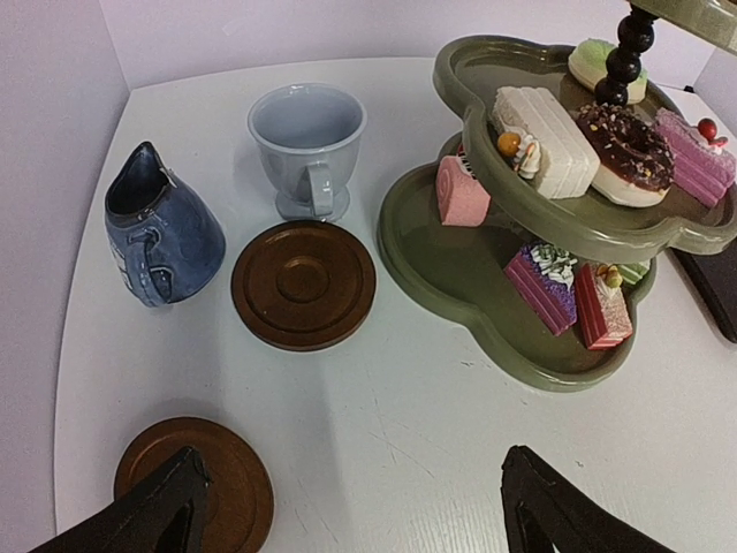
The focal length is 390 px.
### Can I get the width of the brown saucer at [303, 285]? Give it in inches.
4.2

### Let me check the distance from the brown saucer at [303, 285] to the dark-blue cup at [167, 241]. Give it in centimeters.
10.5

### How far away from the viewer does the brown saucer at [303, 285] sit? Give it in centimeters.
29.3

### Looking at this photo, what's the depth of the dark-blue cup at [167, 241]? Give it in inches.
9.7

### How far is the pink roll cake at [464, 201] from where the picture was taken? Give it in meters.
0.319

